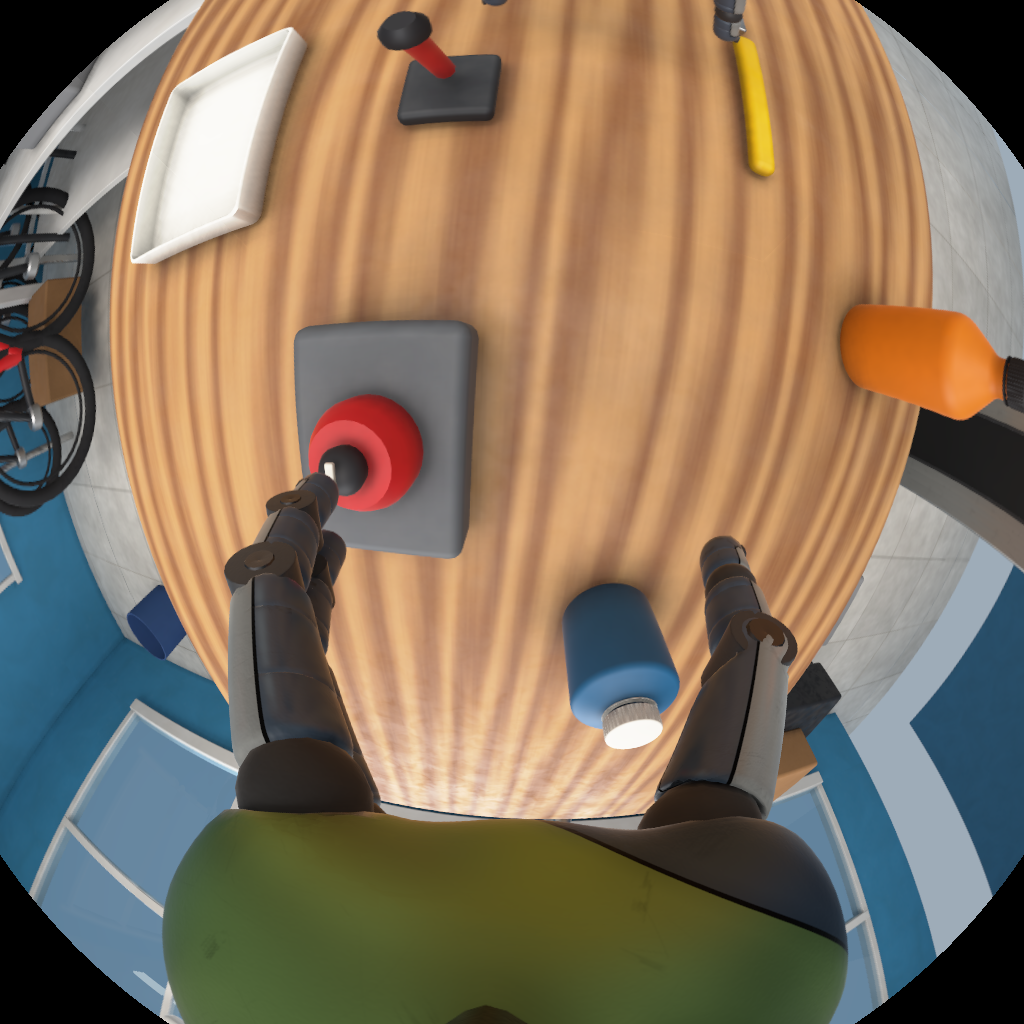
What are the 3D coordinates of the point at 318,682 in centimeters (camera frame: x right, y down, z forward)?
(-2.9, 2.6, 4.7)

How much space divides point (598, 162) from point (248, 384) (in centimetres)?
32.4

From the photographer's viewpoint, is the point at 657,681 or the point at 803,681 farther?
the point at 803,681

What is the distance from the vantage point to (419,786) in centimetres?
53.5

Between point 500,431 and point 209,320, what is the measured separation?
28.6 centimetres

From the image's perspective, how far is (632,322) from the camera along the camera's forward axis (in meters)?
0.226

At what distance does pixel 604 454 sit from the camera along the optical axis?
26.9 cm

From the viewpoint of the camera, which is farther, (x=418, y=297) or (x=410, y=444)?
(x=418, y=297)

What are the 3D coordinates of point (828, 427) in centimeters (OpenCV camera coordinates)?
(28.7, -7.7, 24.5)

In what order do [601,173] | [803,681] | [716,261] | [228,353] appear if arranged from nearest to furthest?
[601,173], [716,261], [228,353], [803,681]

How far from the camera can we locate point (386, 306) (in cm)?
22.5

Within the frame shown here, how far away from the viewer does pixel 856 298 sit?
18.9cm

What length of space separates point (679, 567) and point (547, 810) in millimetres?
609

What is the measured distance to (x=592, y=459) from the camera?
0.271 m

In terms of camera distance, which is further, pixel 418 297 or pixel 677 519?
pixel 677 519

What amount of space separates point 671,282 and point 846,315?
177 millimetres

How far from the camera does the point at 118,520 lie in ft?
4.404

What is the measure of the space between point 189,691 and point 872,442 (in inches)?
133.01

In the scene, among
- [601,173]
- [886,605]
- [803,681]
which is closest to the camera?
[601,173]

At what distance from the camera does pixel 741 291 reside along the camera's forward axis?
20.7cm

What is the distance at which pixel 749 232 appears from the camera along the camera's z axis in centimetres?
18.4

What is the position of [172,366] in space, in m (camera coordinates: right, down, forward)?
(-0.333, -0.143, 0.235)

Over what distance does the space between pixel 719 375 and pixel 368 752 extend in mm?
676
